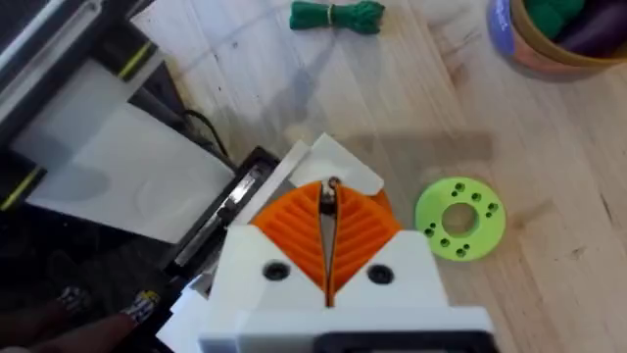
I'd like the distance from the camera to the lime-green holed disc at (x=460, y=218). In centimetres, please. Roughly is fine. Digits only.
39

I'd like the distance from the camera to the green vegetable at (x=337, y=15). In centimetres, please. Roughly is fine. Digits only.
38

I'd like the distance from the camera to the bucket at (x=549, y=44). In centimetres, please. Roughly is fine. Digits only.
29

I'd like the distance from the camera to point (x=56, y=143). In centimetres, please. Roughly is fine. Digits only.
16

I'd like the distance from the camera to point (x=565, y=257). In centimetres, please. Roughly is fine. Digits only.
38

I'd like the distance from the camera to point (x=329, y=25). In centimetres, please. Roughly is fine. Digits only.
39

